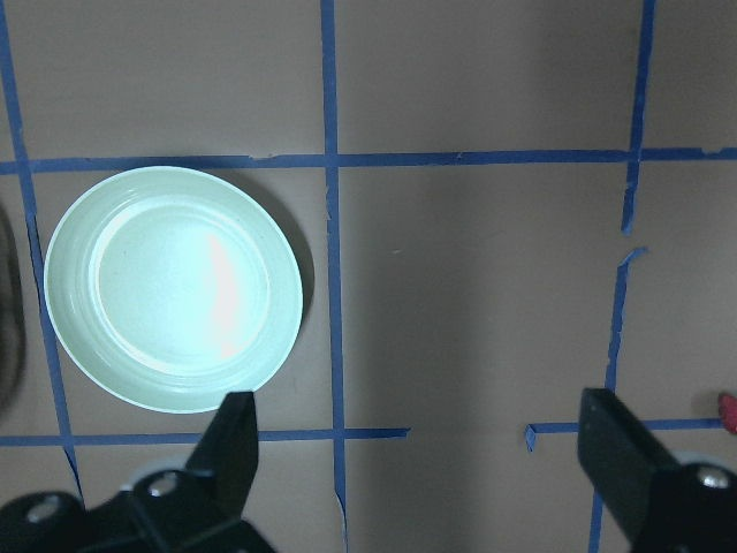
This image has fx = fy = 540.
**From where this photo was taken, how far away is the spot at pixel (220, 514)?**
about 9.5 cm

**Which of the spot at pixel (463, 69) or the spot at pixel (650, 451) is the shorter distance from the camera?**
the spot at pixel (650, 451)

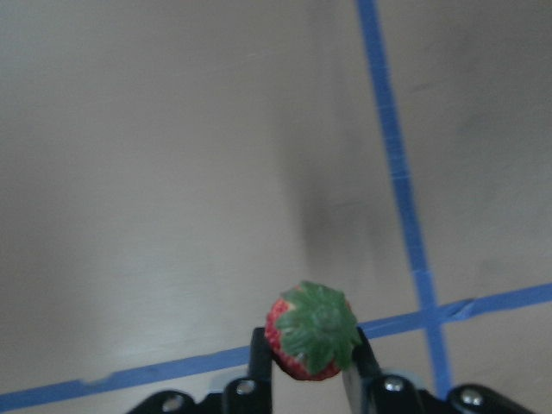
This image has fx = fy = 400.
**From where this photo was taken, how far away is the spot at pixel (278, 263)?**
about 20.7 cm

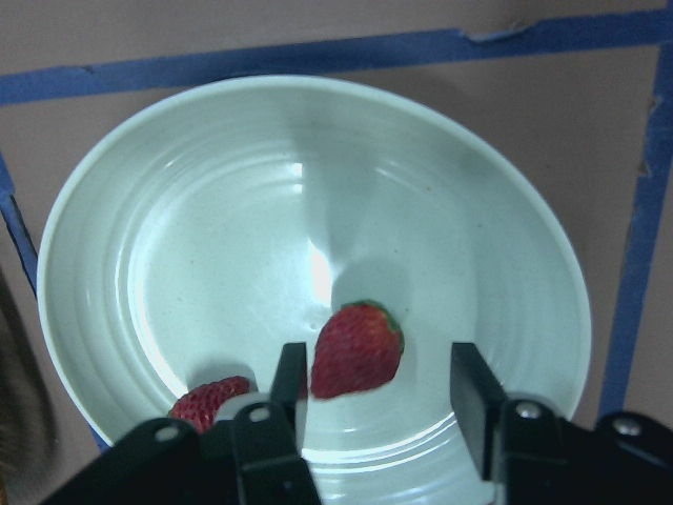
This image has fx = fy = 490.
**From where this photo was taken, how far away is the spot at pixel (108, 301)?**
about 19.6 cm

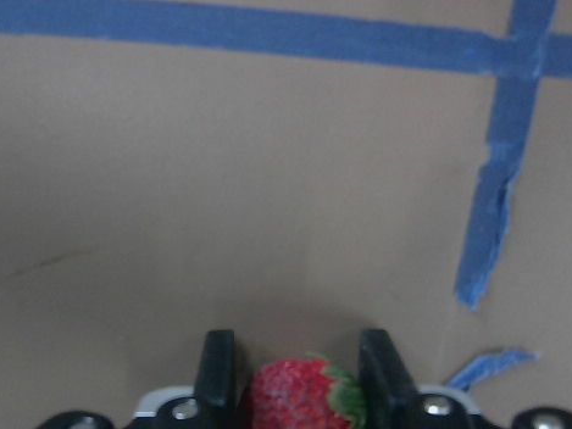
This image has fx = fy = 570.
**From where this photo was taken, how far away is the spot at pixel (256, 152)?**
about 14.1 cm

